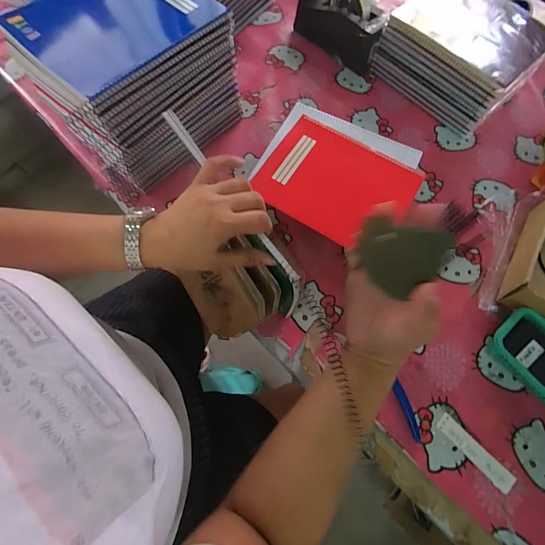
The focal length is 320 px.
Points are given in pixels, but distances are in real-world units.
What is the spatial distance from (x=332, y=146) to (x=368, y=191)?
10.8cm

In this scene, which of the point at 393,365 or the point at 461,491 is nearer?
the point at 393,365

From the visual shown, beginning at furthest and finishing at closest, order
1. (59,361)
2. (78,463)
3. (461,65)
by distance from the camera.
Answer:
(461,65) > (59,361) > (78,463)

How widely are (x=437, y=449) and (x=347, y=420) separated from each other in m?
0.226

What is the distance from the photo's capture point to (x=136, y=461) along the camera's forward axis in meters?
0.216

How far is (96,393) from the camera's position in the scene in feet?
0.763

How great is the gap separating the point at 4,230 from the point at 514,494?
0.675 m

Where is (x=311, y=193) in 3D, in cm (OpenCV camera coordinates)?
(6.7, -13.5, 53.4)

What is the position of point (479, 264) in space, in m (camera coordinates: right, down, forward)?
(0.347, -0.016, 0.527)

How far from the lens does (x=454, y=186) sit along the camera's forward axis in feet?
1.899

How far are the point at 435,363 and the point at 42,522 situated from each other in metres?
0.470

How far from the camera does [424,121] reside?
2.052 ft

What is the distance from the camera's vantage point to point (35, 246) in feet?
1.060

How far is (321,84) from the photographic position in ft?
2.144

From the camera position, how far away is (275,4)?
2.395 feet

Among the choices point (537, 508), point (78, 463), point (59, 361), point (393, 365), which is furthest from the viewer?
point (537, 508)

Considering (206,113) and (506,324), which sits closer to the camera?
(506,324)

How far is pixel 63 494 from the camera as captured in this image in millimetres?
179

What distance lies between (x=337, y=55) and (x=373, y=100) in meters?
0.138

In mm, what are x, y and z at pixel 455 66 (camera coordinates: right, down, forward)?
(319, -362, 537)

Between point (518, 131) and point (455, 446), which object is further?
point (518, 131)

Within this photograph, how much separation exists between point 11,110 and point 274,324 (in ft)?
4.247

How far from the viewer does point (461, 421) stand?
1.486ft
